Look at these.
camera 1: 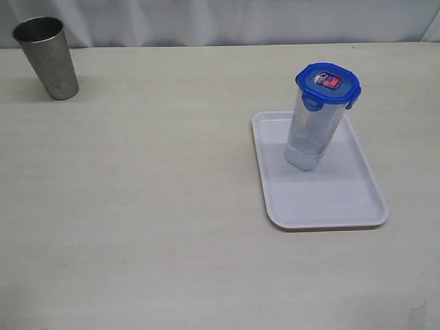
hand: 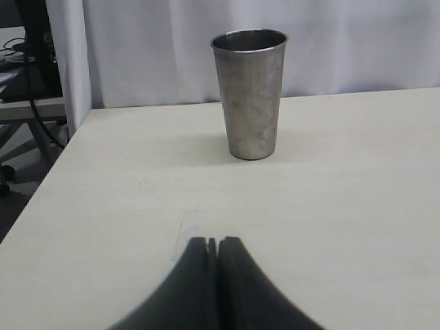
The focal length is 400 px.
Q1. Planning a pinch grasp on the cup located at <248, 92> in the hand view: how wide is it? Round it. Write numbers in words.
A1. Three inches.

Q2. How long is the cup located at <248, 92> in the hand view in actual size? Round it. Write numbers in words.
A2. Six inches.

